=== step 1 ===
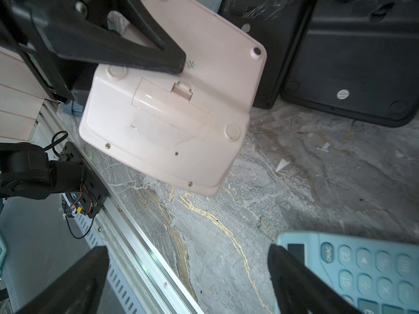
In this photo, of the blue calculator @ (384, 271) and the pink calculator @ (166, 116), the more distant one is the blue calculator.
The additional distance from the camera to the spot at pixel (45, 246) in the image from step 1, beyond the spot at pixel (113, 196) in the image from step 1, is 76 millimeters.
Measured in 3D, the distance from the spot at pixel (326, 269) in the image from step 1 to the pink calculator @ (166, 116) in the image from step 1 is 207 millimeters.
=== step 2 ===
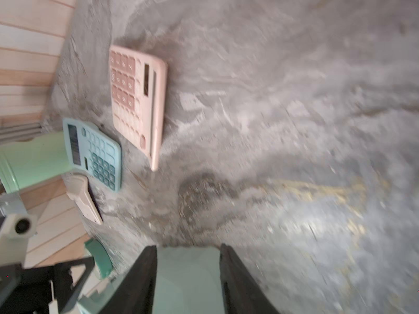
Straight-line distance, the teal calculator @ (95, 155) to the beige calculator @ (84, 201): 202 millimeters.
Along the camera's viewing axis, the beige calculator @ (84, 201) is 458 millimeters out.
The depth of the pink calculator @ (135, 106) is 226 millimeters.
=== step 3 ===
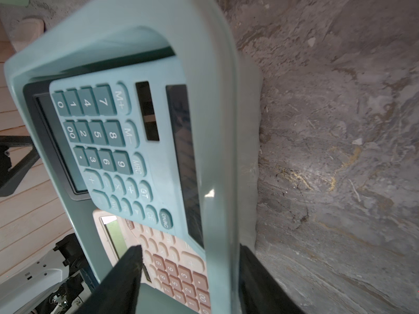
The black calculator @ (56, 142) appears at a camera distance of 146 millimeters.
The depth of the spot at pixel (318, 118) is 170 millimeters.
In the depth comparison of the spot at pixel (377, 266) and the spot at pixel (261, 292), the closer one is the spot at pixel (261, 292).
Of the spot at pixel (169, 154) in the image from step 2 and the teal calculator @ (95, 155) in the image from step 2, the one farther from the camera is the teal calculator @ (95, 155) in the image from step 2.
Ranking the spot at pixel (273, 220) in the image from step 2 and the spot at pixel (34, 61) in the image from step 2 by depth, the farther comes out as the spot at pixel (34, 61) in the image from step 2.
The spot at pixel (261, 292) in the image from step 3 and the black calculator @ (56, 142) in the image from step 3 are 187 millimeters apart.
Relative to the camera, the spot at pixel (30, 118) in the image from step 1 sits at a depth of 490 millimeters.
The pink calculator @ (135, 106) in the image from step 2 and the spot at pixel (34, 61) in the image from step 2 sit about 362 millimeters from each other.
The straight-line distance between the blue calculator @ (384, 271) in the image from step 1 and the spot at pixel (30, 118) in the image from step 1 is 817 millimeters.
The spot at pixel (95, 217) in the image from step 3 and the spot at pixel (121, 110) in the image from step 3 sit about 165 millimeters from each other.
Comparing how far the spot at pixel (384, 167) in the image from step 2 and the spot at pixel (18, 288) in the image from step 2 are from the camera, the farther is the spot at pixel (18, 288) in the image from step 2.
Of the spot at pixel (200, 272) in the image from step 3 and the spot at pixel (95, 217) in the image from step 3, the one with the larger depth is the spot at pixel (95, 217) in the image from step 3.
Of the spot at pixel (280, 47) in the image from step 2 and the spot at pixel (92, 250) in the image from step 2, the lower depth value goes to the spot at pixel (280, 47) in the image from step 2.
